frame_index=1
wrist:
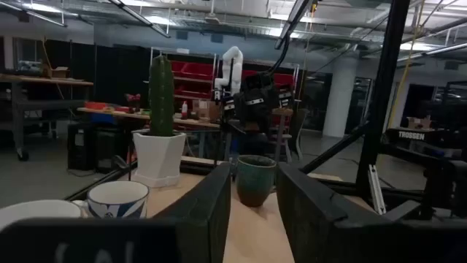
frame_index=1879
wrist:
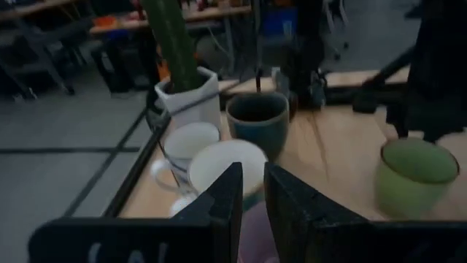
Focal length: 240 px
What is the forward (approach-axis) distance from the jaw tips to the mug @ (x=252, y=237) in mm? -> 96 mm
